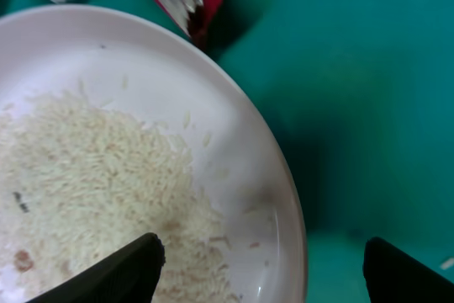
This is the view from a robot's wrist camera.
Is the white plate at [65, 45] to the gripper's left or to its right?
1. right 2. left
2
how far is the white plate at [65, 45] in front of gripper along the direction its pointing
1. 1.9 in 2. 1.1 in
1
